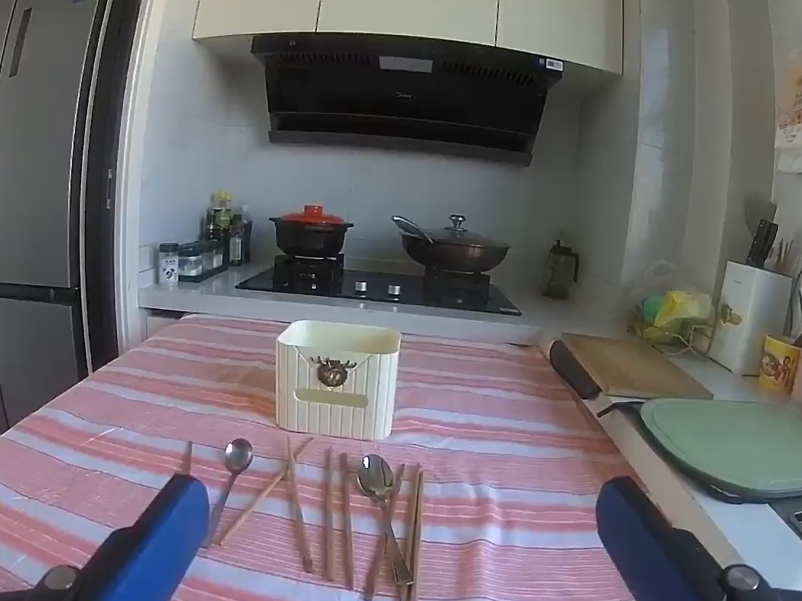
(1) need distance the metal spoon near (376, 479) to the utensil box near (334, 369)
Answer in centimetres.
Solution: 15.5 cm
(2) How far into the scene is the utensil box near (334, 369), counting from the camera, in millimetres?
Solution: 592 mm
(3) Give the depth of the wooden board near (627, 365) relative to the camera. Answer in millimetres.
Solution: 789 mm
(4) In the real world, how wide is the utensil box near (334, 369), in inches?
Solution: 6.1 in
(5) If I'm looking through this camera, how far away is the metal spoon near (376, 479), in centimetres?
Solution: 51.1 cm
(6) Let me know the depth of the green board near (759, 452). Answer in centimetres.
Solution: 48.7 cm
